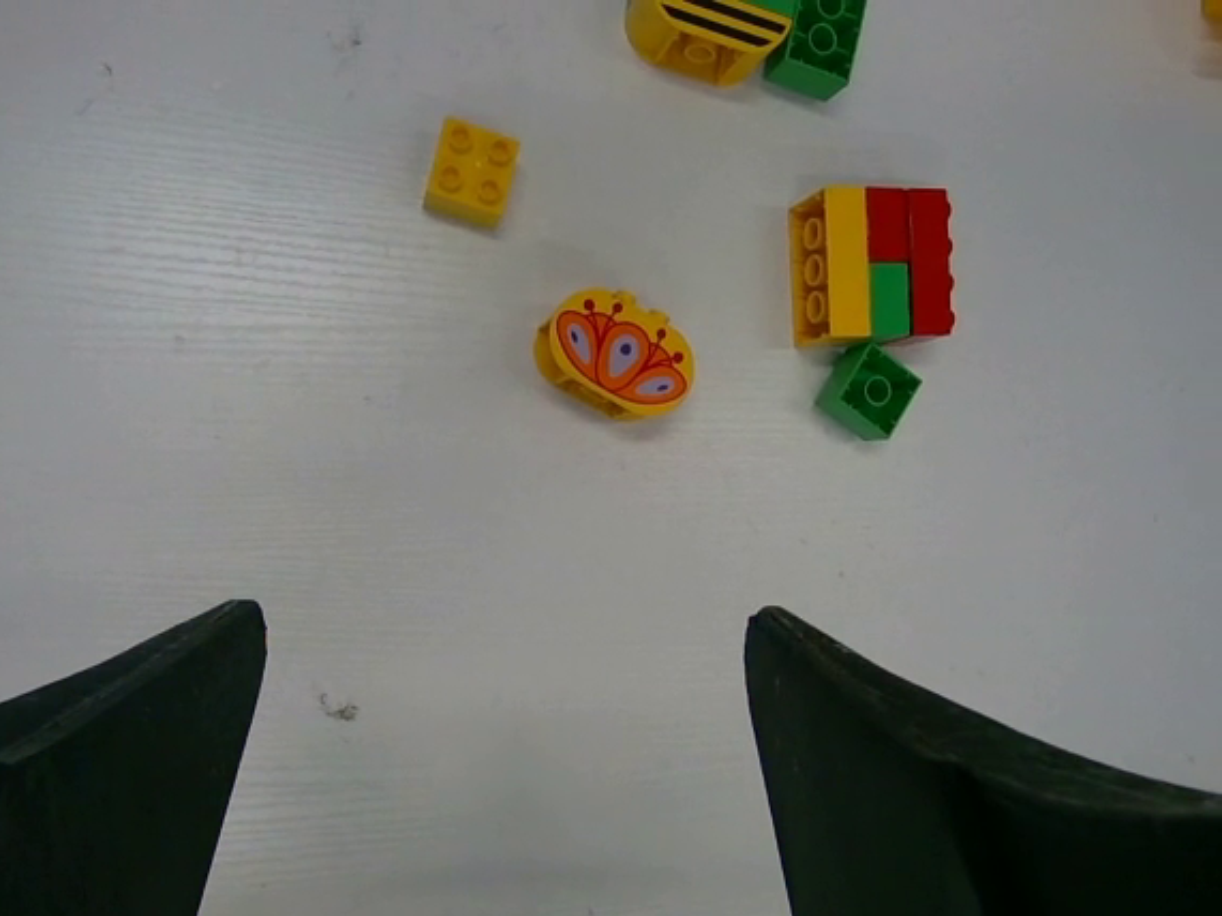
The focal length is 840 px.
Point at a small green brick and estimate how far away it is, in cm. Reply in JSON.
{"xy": [891, 300], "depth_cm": 35.4}
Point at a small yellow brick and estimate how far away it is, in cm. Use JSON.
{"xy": [478, 159], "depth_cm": 32.7}
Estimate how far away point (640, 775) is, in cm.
37.3
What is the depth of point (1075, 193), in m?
0.408
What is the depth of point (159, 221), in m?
0.322
